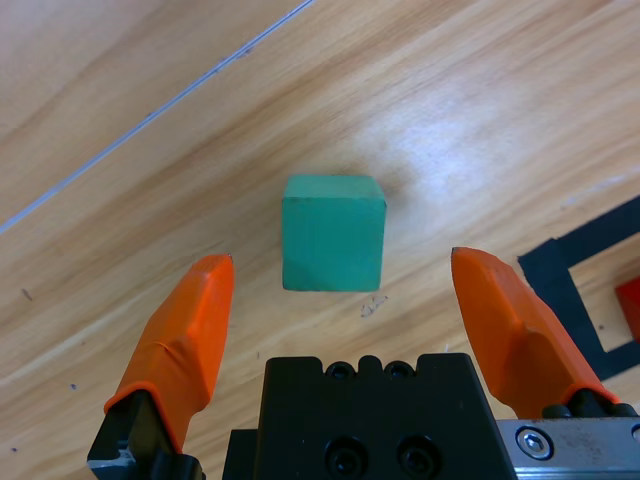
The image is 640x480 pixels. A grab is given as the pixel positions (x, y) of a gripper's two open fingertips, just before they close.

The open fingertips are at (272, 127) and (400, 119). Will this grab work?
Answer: No

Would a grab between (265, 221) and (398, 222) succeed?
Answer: Yes

